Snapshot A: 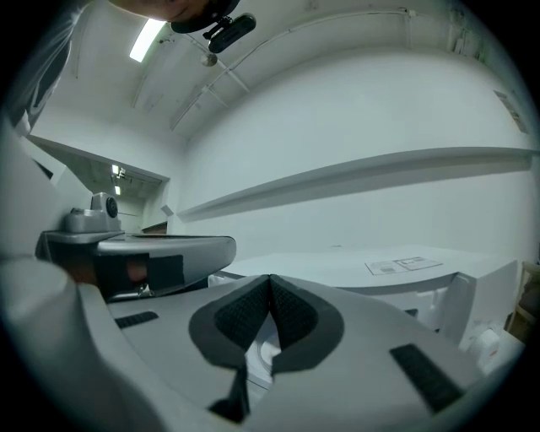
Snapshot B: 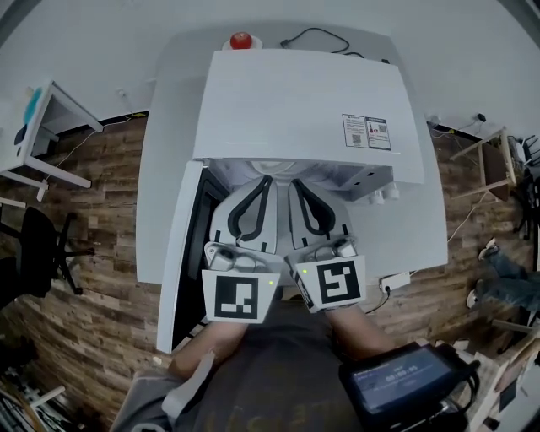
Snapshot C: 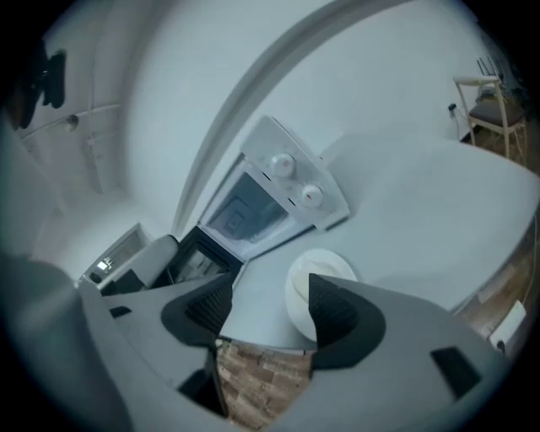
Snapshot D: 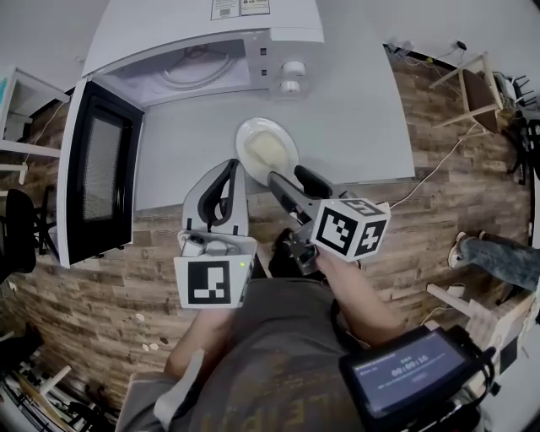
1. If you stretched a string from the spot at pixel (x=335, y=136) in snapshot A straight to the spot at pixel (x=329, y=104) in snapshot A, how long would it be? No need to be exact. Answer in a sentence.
They're about 13 inches apart.
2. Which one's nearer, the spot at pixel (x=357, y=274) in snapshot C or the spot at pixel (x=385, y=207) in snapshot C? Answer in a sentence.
The spot at pixel (x=357, y=274) in snapshot C is nearer the lens.
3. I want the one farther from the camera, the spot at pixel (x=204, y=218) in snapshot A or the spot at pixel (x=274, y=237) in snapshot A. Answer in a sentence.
The spot at pixel (x=204, y=218) in snapshot A is farther.
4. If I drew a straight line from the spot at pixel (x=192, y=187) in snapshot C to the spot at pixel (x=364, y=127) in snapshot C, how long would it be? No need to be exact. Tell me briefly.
Estimated: 67 inches.
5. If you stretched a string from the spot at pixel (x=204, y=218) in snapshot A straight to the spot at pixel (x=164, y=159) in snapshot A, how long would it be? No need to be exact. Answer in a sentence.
I'd say 55 inches.
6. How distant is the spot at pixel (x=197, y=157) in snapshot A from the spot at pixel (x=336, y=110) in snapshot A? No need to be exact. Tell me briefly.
Estimated: 74 inches.
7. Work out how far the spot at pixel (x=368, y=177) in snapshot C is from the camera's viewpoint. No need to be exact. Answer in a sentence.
It's roughly 11 inches from the lens.
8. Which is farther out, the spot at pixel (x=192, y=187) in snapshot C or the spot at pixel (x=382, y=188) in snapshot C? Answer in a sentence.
The spot at pixel (x=192, y=187) in snapshot C is the more distant one.
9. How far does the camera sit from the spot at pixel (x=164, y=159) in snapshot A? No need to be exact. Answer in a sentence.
Its depth is about 68 inches.
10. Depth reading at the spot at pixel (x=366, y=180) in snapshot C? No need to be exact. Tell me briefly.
Close to 11 inches.
